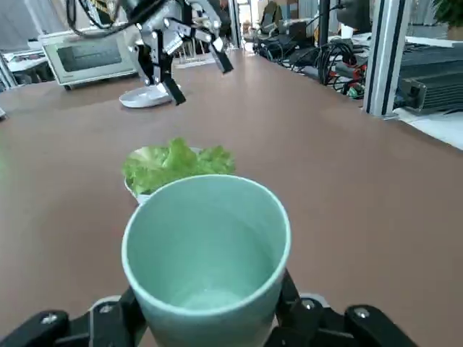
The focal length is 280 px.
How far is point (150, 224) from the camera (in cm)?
12.8
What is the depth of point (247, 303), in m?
0.090
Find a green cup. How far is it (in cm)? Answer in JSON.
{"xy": [206, 243], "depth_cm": 15.4}
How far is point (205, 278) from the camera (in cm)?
16.3
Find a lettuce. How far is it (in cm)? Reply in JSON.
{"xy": [152, 166], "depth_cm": 35.9}
